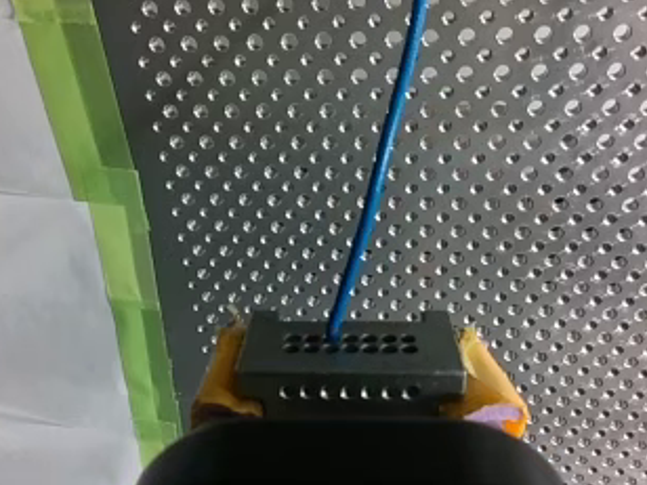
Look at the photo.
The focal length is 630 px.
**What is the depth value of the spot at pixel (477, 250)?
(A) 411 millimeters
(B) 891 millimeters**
(A) 411 millimeters

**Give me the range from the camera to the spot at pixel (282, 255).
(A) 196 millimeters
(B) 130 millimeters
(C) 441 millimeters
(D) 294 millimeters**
(C) 441 millimeters

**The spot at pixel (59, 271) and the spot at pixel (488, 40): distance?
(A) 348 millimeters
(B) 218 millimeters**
(A) 348 millimeters

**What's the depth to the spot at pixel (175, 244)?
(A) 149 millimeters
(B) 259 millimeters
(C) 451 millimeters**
(C) 451 millimeters

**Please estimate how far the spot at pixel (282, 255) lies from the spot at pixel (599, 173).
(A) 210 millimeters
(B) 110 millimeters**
(A) 210 millimeters

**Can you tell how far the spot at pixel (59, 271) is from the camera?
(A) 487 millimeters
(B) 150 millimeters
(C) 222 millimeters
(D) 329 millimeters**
(A) 487 millimeters

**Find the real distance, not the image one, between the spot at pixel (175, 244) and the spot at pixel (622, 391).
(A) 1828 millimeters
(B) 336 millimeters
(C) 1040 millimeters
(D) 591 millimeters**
(B) 336 millimeters

